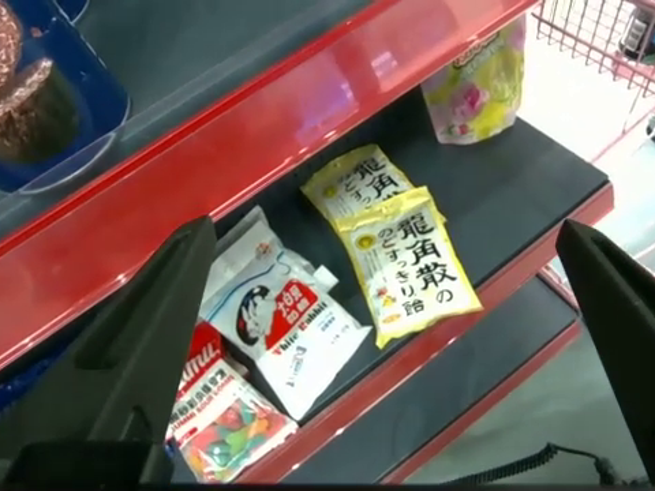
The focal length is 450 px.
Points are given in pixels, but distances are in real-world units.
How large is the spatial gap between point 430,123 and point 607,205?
0.279m

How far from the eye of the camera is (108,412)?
0.238ft

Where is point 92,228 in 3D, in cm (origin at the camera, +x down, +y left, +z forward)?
(-0.7, 9.4, 18.4)

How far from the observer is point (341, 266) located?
1.963 ft

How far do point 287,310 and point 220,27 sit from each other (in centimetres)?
38.9

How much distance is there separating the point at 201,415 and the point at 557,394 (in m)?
0.761

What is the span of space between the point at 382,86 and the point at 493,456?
0.908 metres

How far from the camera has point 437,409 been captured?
0.853 m

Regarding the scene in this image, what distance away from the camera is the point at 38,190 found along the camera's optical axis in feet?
0.584

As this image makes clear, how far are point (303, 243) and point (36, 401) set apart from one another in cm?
56.6

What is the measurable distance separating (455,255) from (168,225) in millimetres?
419

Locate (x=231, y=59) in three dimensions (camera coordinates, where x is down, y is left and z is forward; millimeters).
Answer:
(-75, 38, 184)

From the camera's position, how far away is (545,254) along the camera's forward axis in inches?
22.41

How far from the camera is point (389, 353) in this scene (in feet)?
1.748

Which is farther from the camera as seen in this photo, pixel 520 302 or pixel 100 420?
pixel 520 302

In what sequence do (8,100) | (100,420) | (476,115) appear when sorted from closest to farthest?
(100,420)
(8,100)
(476,115)

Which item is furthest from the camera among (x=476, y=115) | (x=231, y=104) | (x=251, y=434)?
(x=476, y=115)

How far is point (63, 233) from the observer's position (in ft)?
0.597

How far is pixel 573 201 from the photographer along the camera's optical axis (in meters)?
0.568

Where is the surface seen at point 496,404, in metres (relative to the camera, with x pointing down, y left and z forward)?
(0.320, -0.338, 0.870)

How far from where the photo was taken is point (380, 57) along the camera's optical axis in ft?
0.659

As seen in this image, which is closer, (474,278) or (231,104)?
(231,104)

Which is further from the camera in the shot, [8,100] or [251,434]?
[251,434]
